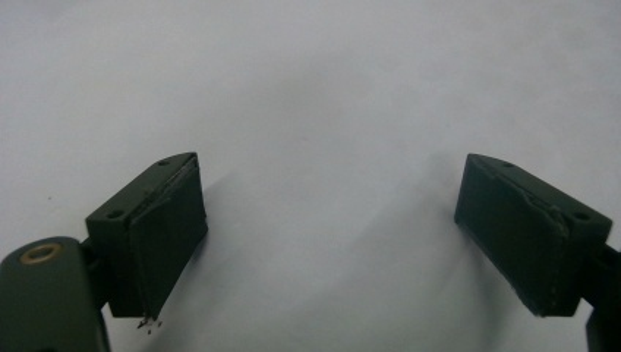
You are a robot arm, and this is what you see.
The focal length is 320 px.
When you look at this picture and think about how far things are from the camera, which would you say is nearer, pixel [57, 27] or pixel [69, 198]? Answer in a sentence.
It looks like pixel [69, 198] is nearer.
From where this photo was taken, how far away is pixel [233, 260]? Answer in a sentence.
That's 96 mm.
How far is pixel [328, 81] from me, looking through this camera? Tell me briefly.
Looks like 126 mm.
How far are pixel [233, 260] and pixel [399, 68] from each other? Tell me briefly.
About 97 mm apart.
Relative to the camera, is pixel [49, 121] nearer than pixel [24, 18]? Return a boolean.
true
Need depth of pixel [399, 68] from the camera. Tell me briefly.
130 mm.
How far is it from pixel [69, 198] over to pixel [328, 81]? Tell me briefly.
Somewhere around 100 mm.
